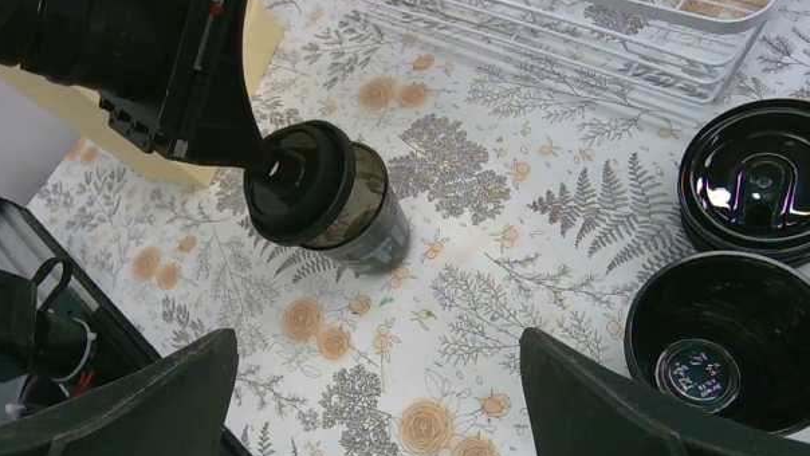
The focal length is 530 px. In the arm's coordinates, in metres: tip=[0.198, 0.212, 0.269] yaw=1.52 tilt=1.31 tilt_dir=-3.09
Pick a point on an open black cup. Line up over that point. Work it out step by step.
Open black cup: at (723, 338)
Going straight down, the gripper lands at: (519, 440)
Error right in the picture ~ 0.131 m
Error up in the picture ~ 0.050 m
Picture right, in the arm's axes = (cos(yaw), sin(yaw)) = (cos(1.52), sin(1.52)) = (0.051, 0.999)
Picture up, in the arm's axes = (-sin(yaw), cos(yaw)) = (-0.999, 0.051)
Move = error right * picture right + error up * picture up = 0.131 * (0.051, 0.999) + 0.050 * (-0.999, 0.051) = (-0.043, 0.133) m
New position = tip + move = (0.198, 0.212) + (-0.043, 0.133) = (0.155, 0.345) m
Length of the move = sqrt((-0.043)**2 + 0.133**2) = 0.140 m
Lined up before the move (within 0.02 m)? 0.140 >= 0.02, so no
